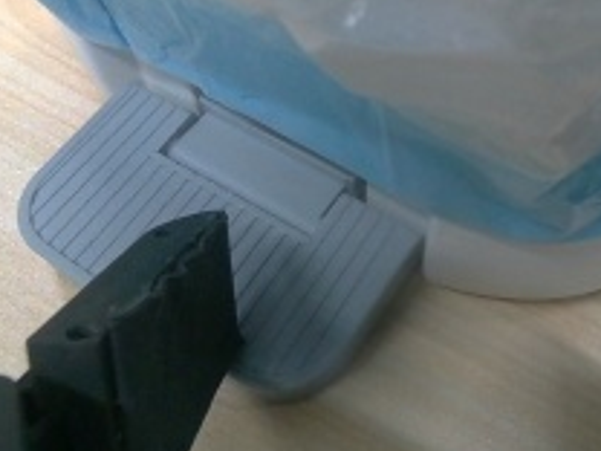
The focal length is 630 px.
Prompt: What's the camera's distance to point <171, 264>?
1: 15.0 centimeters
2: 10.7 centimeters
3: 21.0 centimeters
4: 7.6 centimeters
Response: 4

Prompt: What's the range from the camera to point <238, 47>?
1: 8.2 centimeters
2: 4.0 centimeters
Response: 1

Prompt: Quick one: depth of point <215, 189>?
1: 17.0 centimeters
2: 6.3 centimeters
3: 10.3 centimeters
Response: 3

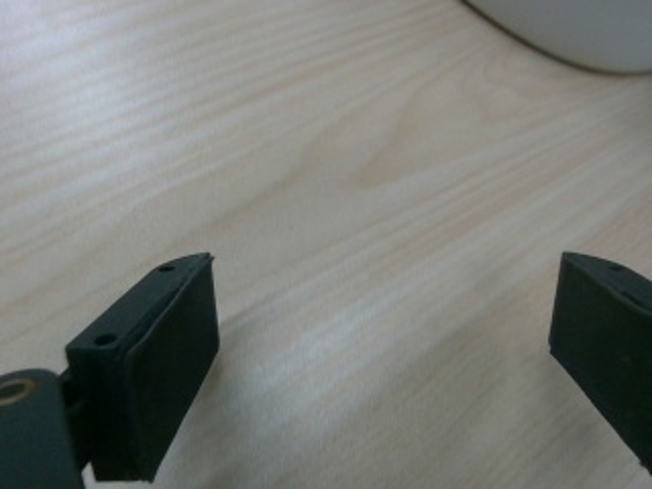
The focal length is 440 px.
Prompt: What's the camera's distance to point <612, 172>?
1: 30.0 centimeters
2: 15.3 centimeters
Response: 2

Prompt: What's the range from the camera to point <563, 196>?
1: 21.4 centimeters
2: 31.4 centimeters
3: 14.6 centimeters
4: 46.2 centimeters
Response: 3

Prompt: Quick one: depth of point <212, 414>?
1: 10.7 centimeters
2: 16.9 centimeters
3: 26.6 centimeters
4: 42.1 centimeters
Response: 1

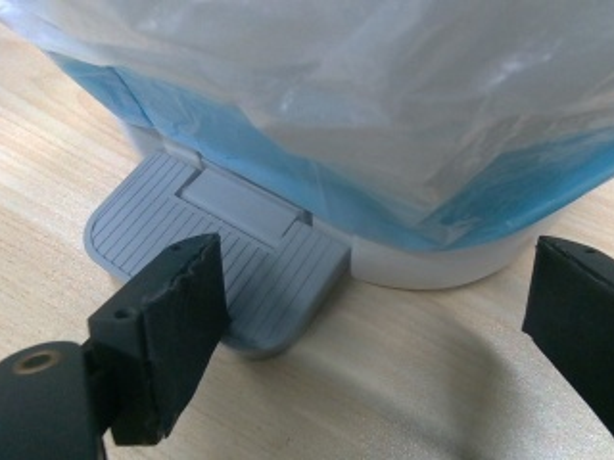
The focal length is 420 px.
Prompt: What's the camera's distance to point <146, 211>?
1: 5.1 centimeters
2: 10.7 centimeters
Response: 2

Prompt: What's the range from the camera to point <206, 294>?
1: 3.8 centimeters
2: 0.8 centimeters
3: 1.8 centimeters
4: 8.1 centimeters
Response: 4

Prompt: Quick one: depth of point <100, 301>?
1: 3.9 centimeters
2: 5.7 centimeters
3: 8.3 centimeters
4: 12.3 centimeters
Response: 4

